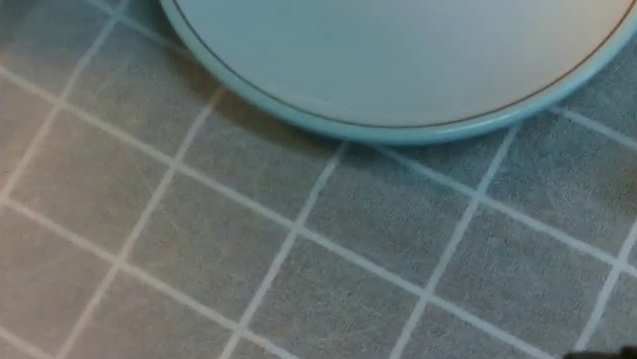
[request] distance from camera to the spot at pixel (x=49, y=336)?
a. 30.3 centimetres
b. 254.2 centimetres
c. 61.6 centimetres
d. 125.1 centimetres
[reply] a
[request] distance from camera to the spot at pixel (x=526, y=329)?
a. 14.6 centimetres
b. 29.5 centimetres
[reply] b
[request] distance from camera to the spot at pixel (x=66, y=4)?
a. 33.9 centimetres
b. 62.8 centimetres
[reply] a
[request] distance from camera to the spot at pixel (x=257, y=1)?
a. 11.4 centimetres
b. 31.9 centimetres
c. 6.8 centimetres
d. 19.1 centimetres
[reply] b
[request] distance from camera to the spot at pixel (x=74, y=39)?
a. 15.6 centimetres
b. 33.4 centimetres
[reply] b
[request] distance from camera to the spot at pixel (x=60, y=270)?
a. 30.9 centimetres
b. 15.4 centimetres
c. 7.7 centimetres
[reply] a
